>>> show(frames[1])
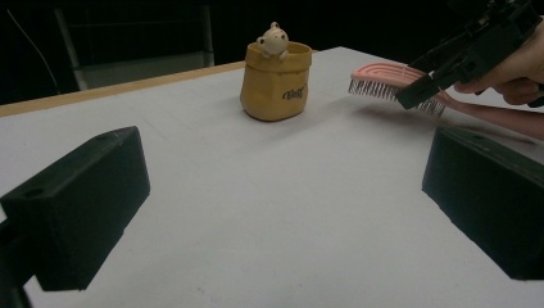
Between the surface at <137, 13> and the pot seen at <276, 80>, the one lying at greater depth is the surface at <137, 13>.
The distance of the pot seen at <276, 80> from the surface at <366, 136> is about 0.12 m.
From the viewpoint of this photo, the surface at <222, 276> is 0.16 m away.
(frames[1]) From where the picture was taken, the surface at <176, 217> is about 0.20 m away.
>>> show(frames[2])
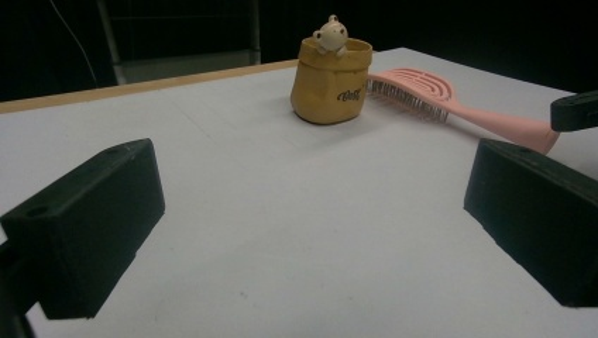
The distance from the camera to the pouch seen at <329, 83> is 0.31 m.
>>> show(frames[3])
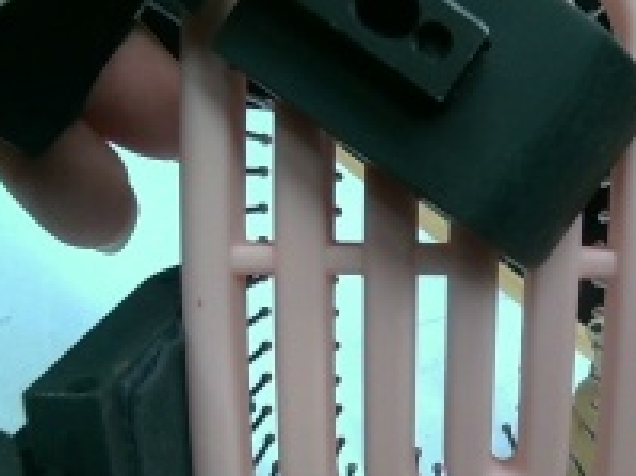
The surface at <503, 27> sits 0.07 m from the camera.
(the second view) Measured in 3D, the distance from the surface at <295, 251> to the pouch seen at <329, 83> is 0.19 m.
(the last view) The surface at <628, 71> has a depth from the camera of 0.07 m.
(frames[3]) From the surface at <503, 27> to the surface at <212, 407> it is 0.05 m.
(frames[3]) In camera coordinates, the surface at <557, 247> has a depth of 0.07 m.
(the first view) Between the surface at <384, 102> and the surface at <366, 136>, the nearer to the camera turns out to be the surface at <366, 136>.
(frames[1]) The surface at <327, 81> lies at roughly 0.47 m from the camera.
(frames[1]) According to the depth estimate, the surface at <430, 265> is 0.18 m from the camera.
